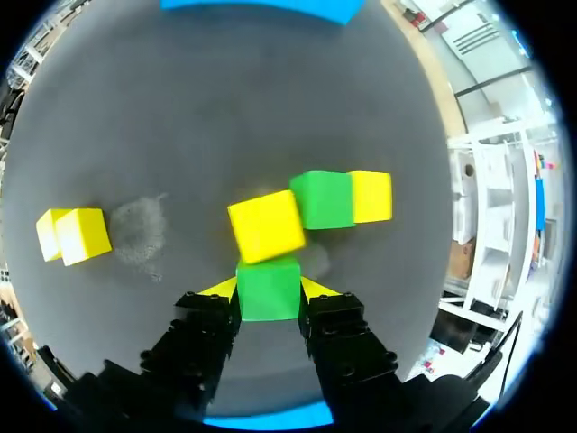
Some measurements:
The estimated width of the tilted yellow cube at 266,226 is 3.2 cm.
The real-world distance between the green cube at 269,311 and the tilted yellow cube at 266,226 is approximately 4.3 cm.
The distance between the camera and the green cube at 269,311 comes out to 8.6 cm.
